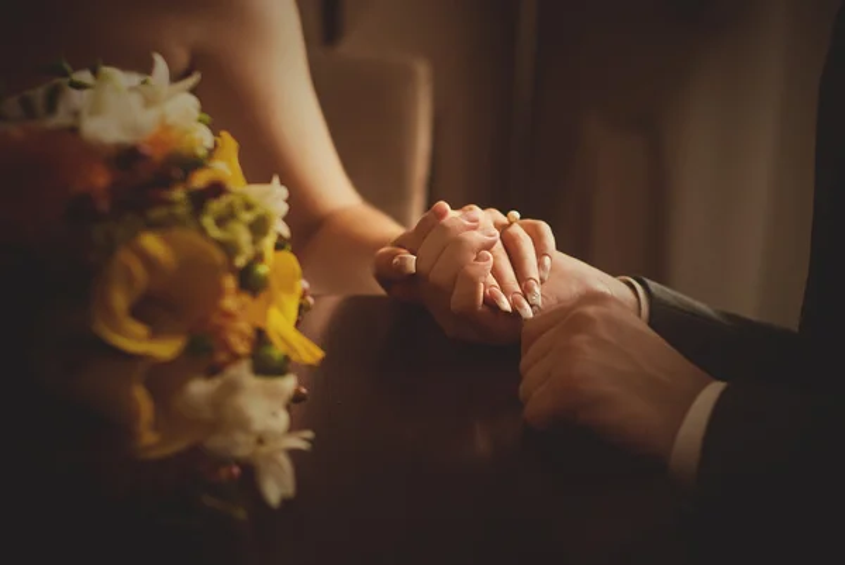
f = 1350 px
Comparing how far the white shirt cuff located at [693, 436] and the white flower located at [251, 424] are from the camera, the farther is the white shirt cuff.
